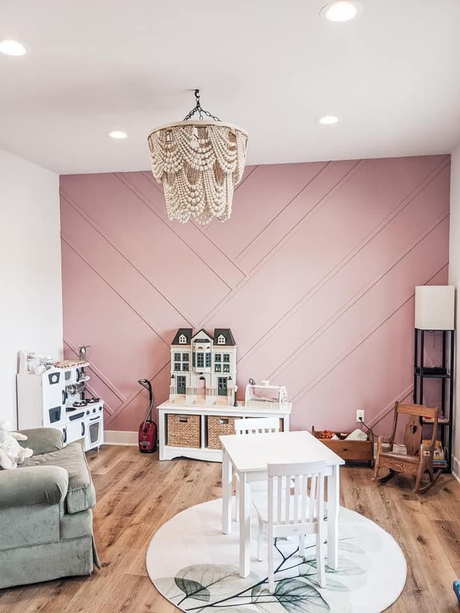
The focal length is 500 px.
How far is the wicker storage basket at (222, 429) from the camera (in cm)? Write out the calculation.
Opposite edges: (218, 415), (218, 449)
True span ≈ 31.5 cm
Span in pixels = 449 - 415 = 34 px
Depth = focal length · true span / span in pixels = 500 · 31.5 / 34 = 463.2 cm
